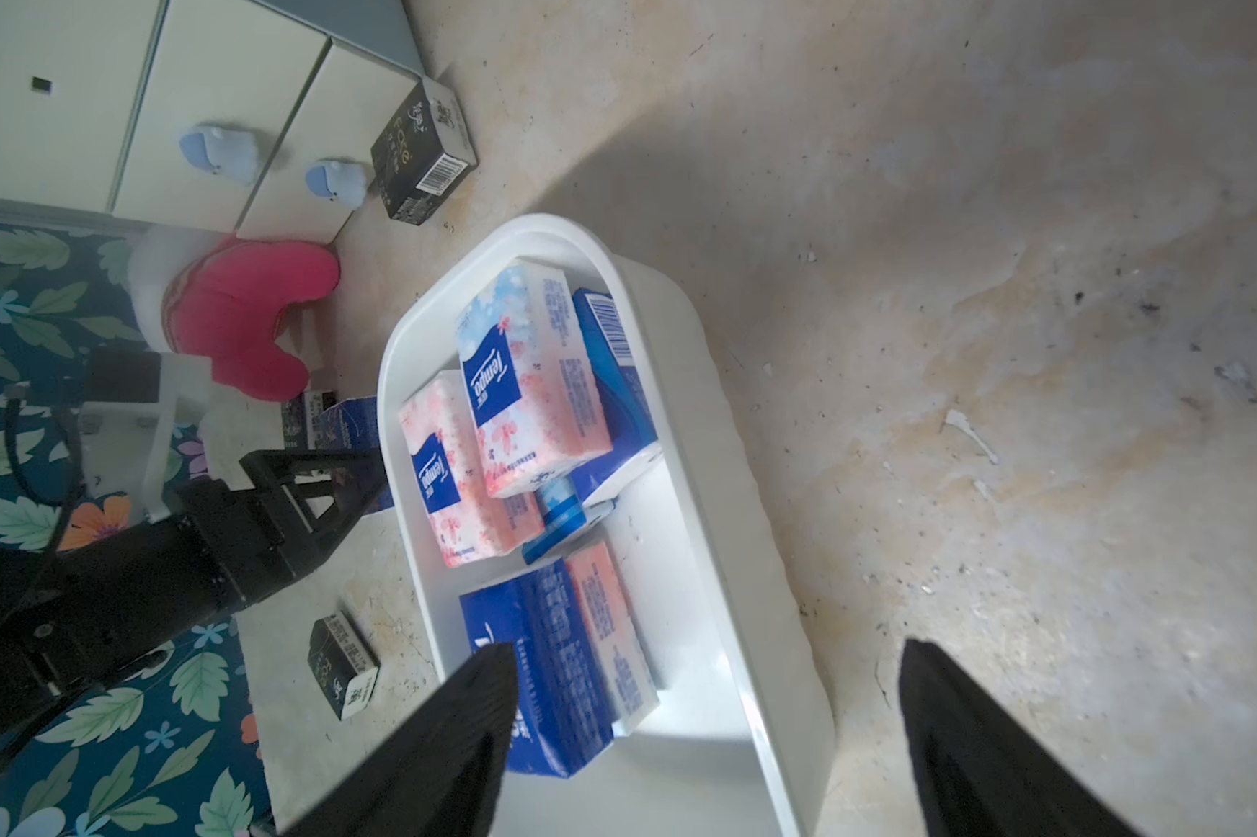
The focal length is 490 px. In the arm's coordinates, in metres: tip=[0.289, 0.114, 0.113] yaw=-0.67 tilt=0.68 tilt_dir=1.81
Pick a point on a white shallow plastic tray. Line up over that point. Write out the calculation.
White shallow plastic tray: at (722, 766)
Where the gripper would land: (841, 523)
Offset right in the image ≈ -0.049 m
Offset up in the image ≈ -0.112 m
Image right, in the arm's axes = (cos(yaw), sin(yaw)) = (cos(-0.67), sin(-0.67)) = (0.784, -0.621)
Image up, in the arm's axes = (-sin(yaw), cos(yaw)) = (0.621, 0.784)
Move = offset right * image right + offset up * image up = -0.049 * (0.784, -0.621) + (-0.112) * (0.621, 0.784) = (-0.108, -0.057) m
New position = tip + move = (0.289, 0.114) + (-0.108, -0.057) = (0.181, 0.057) m
Distance to move = sqrt((-0.108)^2 + (-0.057)^2) = 0.122 m
Lined up to begin with (within 0.02 m)? 0.122 >= 0.02, so no
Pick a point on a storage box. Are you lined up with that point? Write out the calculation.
Storage box: at (424, 154)
Where the gripper would land: (841, 523)
Offset right in the image ≈ -0.221 m
Offset up in the image ≈ 0.161 m
Image right, in the arm's axes = (cos(yaw), sin(yaw)) = (cos(-0.67), sin(-0.67)) = (0.784, -0.621)
Image up, in the arm's axes = (-sin(yaw), cos(yaw)) = (0.621, 0.784)
Move = offset right * image right + offset up * image up = -0.221 * (0.784, -0.621) + 0.161 * (0.621, 0.784) = (-0.073, 0.263) m
New position = tip + move = (0.289, 0.114) + (-0.073, 0.263) = (0.216, 0.377) m
Distance to move = sqrt((-0.073)^2 + 0.263^2) = 0.273 m
Lined up (within 0.02 m)? 0.273 >= 0.02, so no
